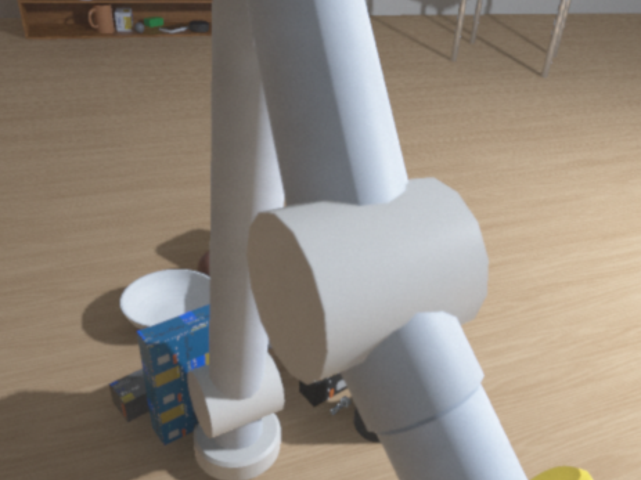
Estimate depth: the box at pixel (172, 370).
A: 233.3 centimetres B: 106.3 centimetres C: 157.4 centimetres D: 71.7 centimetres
D: 71.7 centimetres
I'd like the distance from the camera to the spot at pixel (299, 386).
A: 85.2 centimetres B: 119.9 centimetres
A: 85.2 centimetres
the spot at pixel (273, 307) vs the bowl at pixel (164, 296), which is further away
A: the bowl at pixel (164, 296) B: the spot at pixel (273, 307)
A: the bowl at pixel (164, 296)
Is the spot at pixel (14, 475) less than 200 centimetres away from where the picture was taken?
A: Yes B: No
A: Yes
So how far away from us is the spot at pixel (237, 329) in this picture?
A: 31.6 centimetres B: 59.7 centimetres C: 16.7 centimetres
B: 59.7 centimetres
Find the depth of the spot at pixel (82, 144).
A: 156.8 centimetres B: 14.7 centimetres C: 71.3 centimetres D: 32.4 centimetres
A: 156.8 centimetres
